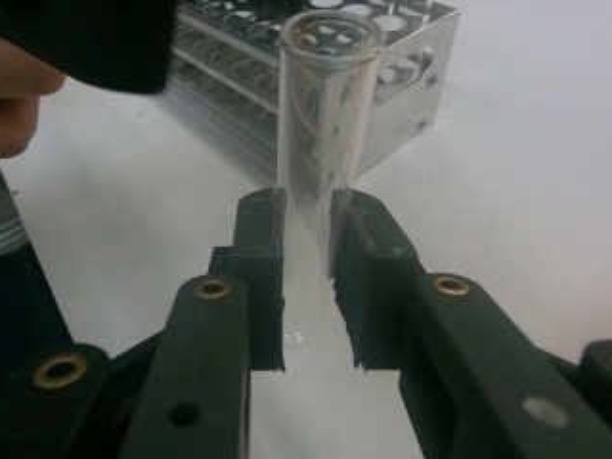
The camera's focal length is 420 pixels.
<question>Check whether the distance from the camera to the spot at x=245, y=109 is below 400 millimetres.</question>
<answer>yes</answer>
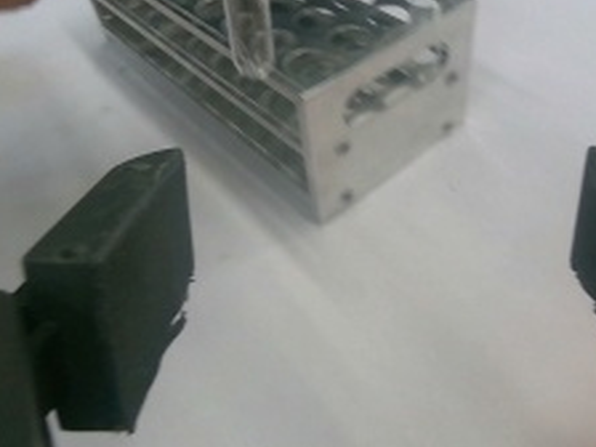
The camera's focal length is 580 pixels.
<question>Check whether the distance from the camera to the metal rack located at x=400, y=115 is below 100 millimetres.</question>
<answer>no</answer>
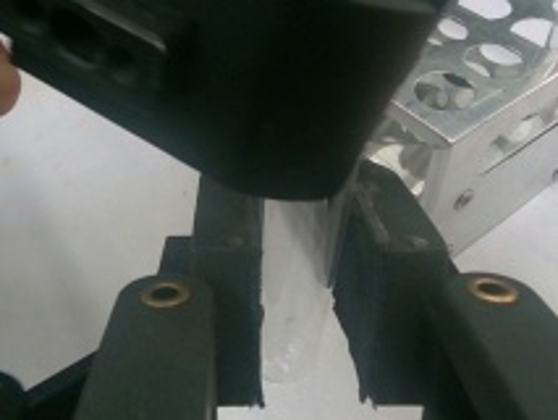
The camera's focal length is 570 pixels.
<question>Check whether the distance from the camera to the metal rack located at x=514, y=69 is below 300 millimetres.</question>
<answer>yes</answer>
